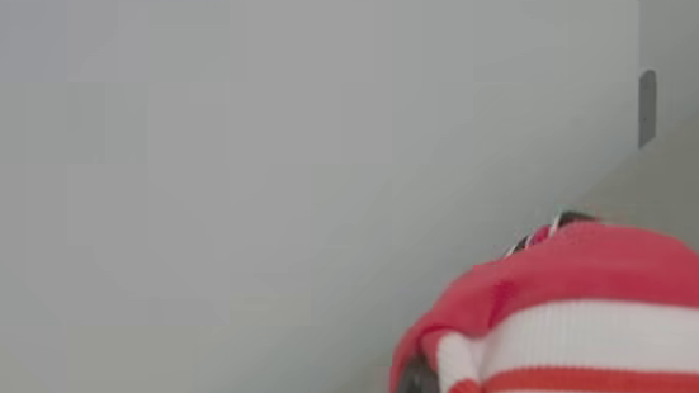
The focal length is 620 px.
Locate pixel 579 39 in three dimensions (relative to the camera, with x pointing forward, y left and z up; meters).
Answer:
(0.636, -0.236, 0.163)

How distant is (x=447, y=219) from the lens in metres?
0.628

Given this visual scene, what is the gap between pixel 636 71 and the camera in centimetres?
70.1

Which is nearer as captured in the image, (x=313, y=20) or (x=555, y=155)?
(x=313, y=20)

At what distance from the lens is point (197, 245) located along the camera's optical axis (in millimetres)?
500

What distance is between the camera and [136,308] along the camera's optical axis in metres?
0.493

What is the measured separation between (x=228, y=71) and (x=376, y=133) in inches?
5.40

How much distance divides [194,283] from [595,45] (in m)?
0.466

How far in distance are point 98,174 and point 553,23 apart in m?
0.426

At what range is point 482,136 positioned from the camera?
24.11 inches

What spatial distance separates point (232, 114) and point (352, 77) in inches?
3.94

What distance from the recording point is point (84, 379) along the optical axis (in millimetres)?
492

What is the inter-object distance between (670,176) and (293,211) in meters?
0.317

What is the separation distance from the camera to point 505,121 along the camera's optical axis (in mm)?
622

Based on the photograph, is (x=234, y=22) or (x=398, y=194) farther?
(x=398, y=194)

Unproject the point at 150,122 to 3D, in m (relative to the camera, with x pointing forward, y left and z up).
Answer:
(0.448, 0.127, 0.047)

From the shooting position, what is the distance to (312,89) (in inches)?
19.82

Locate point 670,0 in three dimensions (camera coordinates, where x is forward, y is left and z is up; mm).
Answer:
(689, -365, 228)

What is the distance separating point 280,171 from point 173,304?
0.434ft

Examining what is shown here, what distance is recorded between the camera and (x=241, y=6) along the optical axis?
45.3 cm
